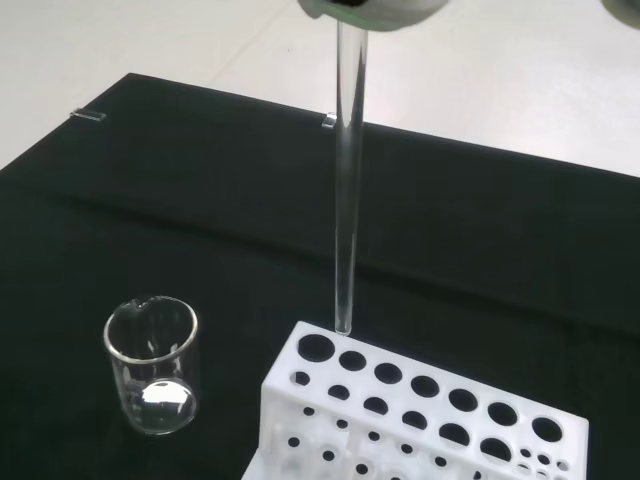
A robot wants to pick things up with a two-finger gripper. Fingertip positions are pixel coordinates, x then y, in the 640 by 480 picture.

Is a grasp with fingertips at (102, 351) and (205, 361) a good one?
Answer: Yes

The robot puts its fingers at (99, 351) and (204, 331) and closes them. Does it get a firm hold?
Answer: Yes

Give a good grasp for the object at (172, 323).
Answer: [[94, 362], [212, 339]]

